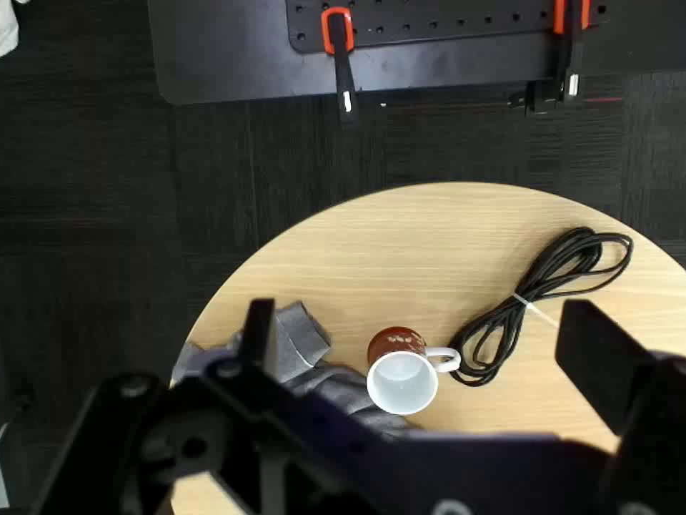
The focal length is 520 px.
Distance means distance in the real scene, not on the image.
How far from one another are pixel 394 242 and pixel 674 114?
1.076 meters

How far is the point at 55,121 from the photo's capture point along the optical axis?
1420 millimetres

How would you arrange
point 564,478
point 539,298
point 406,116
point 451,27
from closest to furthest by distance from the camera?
point 564,478 < point 451,27 < point 539,298 < point 406,116

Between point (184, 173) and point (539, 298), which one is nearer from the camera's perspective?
point (539, 298)

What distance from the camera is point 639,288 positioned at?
76.4 centimetres

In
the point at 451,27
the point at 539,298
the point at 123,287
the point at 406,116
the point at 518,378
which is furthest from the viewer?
the point at 123,287

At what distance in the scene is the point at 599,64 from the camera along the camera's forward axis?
56.5 cm

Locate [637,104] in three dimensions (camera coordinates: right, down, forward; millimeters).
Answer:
(756, -394, 1394)

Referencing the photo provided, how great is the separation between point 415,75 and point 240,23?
0.653 ft

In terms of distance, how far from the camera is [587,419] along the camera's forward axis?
81.3 cm

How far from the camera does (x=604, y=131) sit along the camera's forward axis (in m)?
1.413

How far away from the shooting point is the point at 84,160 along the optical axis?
1441mm

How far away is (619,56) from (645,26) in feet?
0.119

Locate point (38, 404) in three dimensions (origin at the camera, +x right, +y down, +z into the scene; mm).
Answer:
(-972, 470, 1629)

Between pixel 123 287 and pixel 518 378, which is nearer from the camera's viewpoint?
pixel 518 378

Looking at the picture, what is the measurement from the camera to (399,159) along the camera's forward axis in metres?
1.432

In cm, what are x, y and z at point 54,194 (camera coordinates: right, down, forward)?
(-82.8, -18.2, 146.7)

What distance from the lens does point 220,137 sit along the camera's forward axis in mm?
1420

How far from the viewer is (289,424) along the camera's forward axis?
0.294 feet

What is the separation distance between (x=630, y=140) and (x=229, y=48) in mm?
1219

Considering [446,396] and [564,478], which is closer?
[564,478]

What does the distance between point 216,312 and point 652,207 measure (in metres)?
1.250

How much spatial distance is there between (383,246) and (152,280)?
3.264 feet
